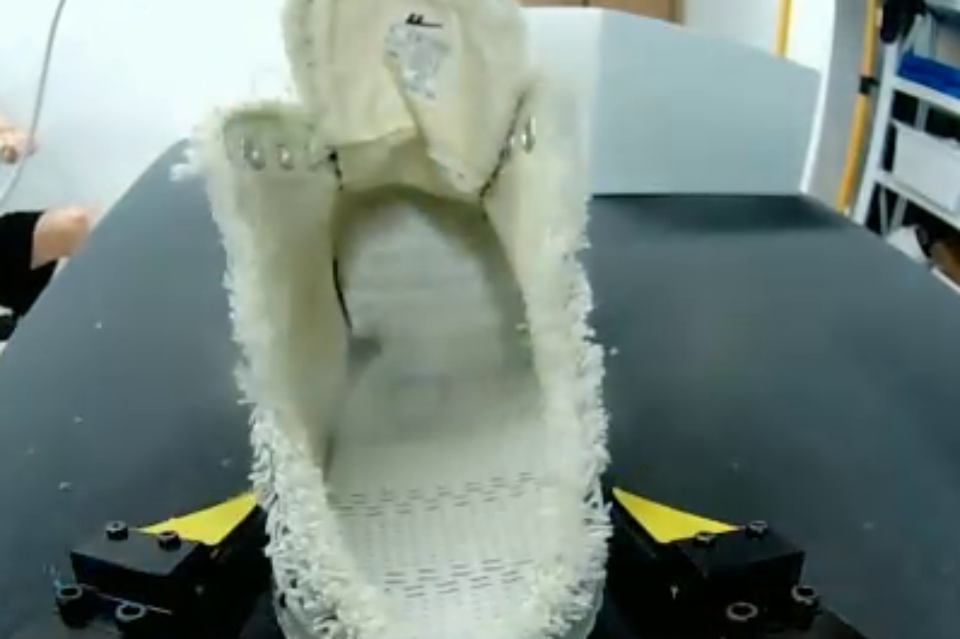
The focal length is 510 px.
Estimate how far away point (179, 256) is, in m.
0.268
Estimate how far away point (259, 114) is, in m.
0.136
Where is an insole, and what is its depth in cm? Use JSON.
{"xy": [435, 461], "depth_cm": 12.4}
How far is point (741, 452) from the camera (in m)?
0.149
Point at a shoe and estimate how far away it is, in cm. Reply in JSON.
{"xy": [399, 208], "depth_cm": 17.3}
